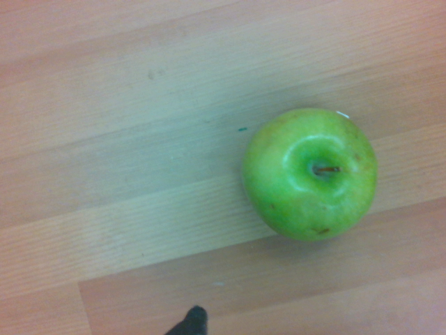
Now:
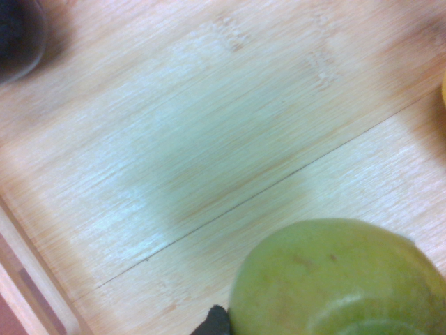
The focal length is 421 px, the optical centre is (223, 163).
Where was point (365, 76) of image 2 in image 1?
out of view
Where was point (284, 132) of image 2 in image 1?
out of view
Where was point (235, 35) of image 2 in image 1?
out of view
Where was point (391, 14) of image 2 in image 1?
out of view
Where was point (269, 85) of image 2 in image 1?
out of view
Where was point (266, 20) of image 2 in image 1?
out of view
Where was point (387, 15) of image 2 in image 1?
out of view
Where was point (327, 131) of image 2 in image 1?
out of view
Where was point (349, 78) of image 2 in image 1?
out of view
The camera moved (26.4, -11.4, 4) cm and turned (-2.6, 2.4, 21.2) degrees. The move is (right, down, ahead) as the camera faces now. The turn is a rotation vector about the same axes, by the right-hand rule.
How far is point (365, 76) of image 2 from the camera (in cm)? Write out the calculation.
In image 1: out of view, so can't triangulate
Depth by eye ≈ 19.9 cm
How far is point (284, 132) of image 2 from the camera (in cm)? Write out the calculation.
In image 1: out of view, so can't triangulate
Depth by eye ≈ 20.1 cm
